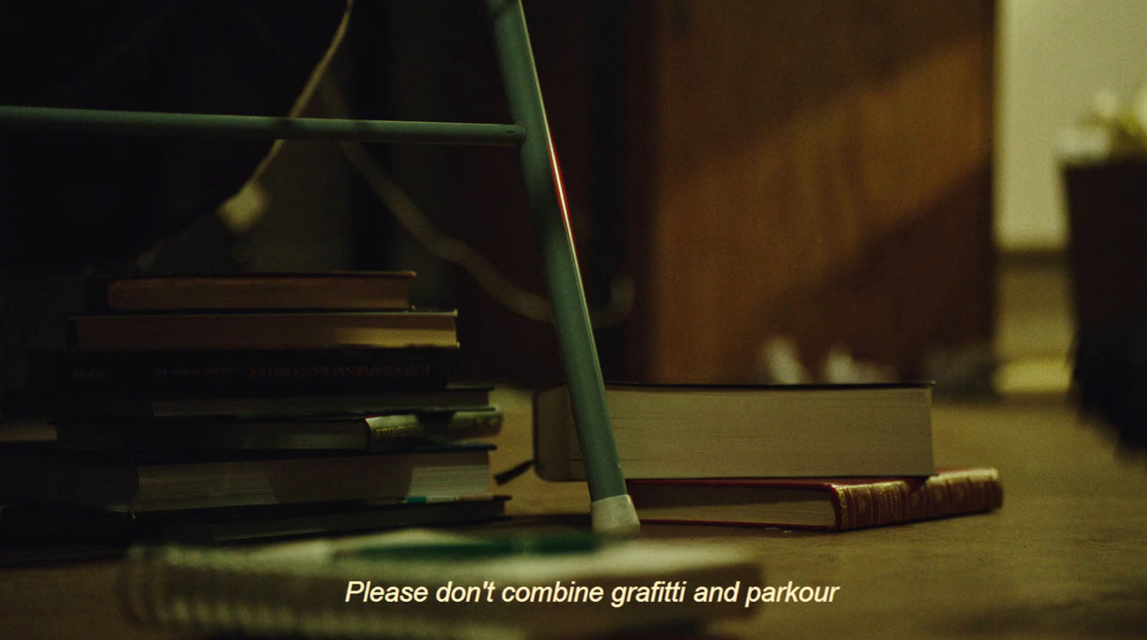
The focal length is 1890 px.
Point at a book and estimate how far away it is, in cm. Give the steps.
Position in the image: (279, 431)
Edge pixels: (59, 438), (499, 428)
Size in the image = √((499 - 59)² + (438 - 428)²) = 440 px
Real size ≈ 23.4 cm
Depth = focal length × real size / size in the image = 1890 × 23.4 / 440 = 100.5 cm
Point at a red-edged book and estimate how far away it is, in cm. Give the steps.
Position in the image: (818, 499)
Edge pixels: (636, 502), (1001, 496)
Size in the image = √((1001 - 636)² + (502 - 496)²) = 365 px
Real size ≈ 20.0 cm
Depth = focal length × real size / size in the image = 1890 × 20.0 / 365 = 103.6 cm
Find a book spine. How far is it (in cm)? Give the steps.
Position in the image: (242, 370)
Edge pixels: (32, 373), (452, 366)
Size in the image = √((452 - 32)² + (373 - 366)²) = 420 px
Real size ≈ 22.6 cm
Depth = focal length × real size / size in the image = 1890 × 22.6 / 420 = 101.7 cm
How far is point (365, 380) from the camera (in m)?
1.035
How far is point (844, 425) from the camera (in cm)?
103.4
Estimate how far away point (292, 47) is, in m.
1.187
